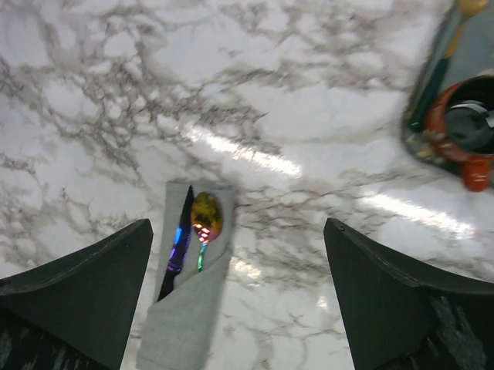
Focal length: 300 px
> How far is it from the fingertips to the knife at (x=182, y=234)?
Approx. 25.5 centimetres
